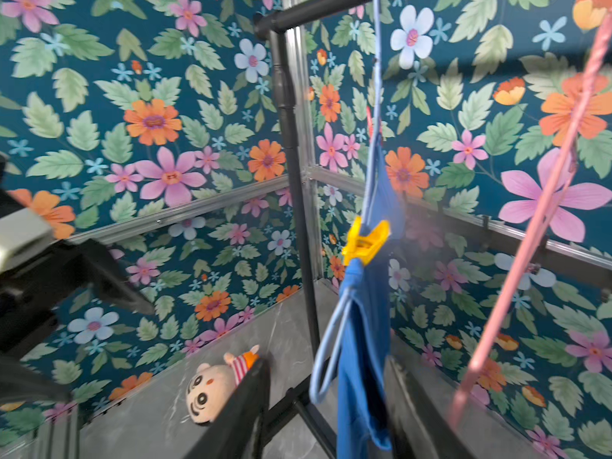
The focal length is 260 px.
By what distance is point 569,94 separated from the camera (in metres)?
0.306

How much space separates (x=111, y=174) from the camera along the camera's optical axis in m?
0.560

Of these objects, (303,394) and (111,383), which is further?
(111,383)

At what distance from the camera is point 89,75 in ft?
1.616

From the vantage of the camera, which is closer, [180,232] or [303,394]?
[303,394]

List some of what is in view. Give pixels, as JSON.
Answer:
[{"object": "yellow clothespin", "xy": [366, 240]}]

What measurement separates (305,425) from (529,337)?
0.474m

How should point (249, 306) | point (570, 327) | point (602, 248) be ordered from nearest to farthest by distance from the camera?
point (602, 248), point (570, 327), point (249, 306)

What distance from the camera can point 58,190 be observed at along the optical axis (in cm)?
52.3

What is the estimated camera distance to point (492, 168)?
0.410m

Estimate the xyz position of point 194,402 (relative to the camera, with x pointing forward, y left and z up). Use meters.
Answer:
(0.570, 0.235, -0.344)

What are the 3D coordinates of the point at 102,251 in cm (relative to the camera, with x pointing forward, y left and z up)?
(26.3, 19.7, -1.9)

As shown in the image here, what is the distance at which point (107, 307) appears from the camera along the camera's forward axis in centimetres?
65.2

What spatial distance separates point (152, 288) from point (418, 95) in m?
0.749

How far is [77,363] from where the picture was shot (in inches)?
25.84

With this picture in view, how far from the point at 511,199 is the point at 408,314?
382 millimetres

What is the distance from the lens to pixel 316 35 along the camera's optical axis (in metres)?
0.617

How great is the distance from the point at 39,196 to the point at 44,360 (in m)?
0.357
